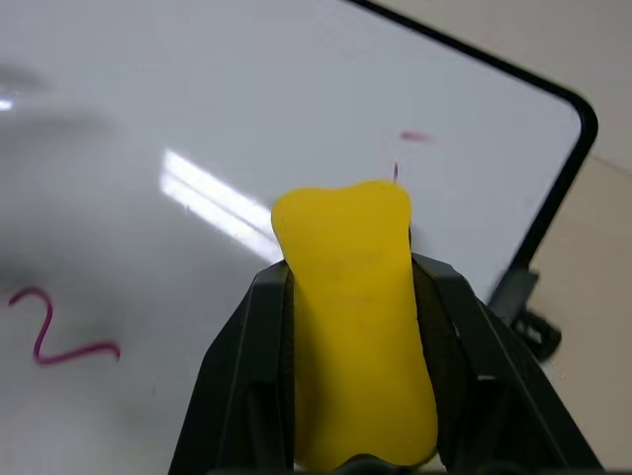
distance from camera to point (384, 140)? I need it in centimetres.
13.5 cm
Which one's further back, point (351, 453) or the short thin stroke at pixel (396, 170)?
the short thin stroke at pixel (396, 170)
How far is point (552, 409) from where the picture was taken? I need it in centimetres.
5.9 cm
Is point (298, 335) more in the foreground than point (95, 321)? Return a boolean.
true
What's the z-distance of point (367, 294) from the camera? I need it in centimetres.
9.1 cm
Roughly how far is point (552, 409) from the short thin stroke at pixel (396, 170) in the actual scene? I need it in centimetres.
8.8 cm
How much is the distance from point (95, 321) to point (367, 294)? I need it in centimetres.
8.7 cm
